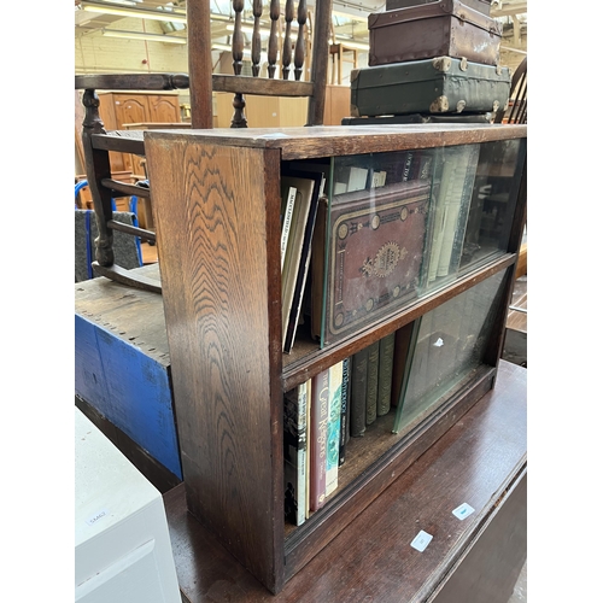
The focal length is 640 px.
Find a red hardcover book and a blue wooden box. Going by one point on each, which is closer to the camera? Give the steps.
Red hardcover book: pixel (374, 255), depth ≈ 116.4 cm
Blue wooden box: pixel (126, 363), depth ≈ 147.8 cm
Depths: 116.4 < 147.8
Closer: red hardcover book
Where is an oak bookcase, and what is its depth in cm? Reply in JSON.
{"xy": [250, 327], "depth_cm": 100.0}
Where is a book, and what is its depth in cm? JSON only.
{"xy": [304, 258], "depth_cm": 103.2}
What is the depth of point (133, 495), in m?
0.88
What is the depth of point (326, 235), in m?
1.05
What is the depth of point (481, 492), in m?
1.42
